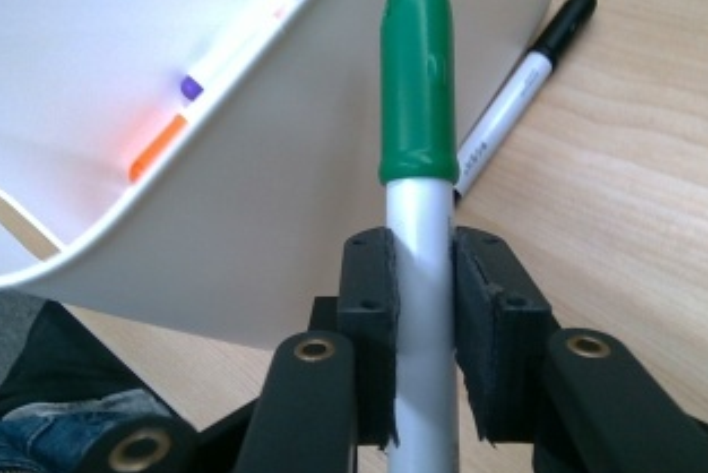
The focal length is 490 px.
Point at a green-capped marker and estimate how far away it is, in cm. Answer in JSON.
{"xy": [417, 127], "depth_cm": 9.4}
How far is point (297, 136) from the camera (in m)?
0.128
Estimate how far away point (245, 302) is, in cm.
15.0
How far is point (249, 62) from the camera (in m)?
0.104
